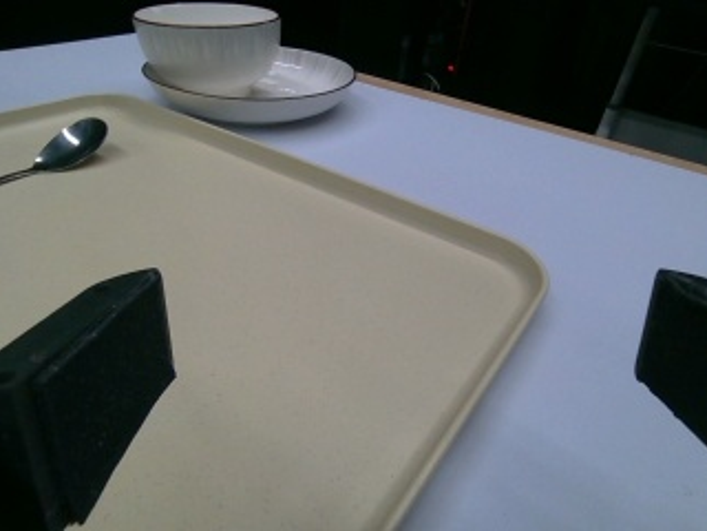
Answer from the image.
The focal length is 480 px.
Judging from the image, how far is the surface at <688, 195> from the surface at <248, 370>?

32.8 cm

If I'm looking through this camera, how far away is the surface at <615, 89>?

154.1 cm

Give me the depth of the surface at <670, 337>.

8.6 cm

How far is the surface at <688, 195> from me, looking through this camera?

33.4 cm

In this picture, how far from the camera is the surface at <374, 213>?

27.4 cm

